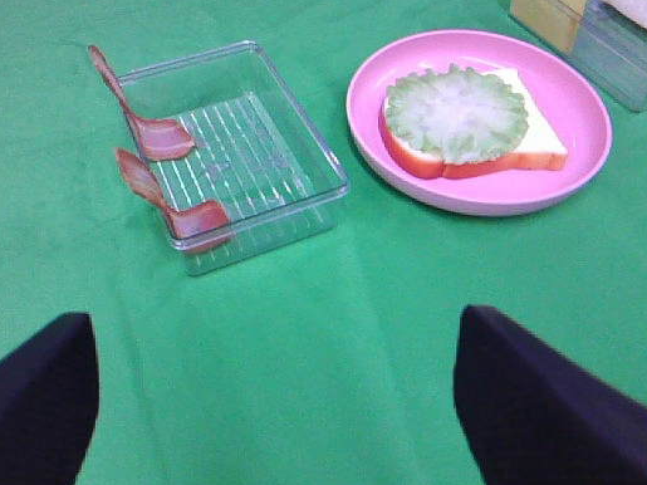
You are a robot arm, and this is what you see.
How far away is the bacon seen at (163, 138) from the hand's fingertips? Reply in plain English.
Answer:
The fingertips are 432 mm from the bacon seen at (163, 138).
